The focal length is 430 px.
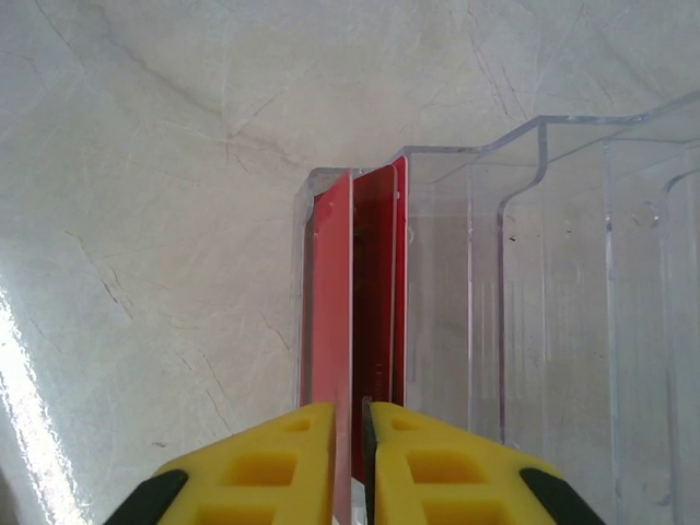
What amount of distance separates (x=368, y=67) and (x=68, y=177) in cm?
12.0

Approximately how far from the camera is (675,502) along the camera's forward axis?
0.535 feet

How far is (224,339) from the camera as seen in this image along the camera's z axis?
0.508ft

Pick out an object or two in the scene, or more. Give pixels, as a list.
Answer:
- clear tray (548, 273)
- red card (328, 327)

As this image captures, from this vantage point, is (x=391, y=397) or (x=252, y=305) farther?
(x=252, y=305)

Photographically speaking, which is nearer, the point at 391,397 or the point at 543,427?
the point at 391,397

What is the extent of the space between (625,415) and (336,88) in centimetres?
16.9

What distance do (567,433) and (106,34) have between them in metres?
0.231

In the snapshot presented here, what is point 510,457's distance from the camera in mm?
66

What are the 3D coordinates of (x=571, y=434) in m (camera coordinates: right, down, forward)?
(0.086, 0.065, 0.162)

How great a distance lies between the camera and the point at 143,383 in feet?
0.496

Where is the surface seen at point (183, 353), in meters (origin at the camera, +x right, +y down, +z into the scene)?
(-0.058, 0.032, 0.153)

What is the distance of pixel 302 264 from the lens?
15.9 cm

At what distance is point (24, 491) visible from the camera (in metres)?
0.145

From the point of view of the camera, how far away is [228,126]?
0.162 meters

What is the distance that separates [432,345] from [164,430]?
0.101m

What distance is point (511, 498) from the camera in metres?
0.056

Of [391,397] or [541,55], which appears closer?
[391,397]
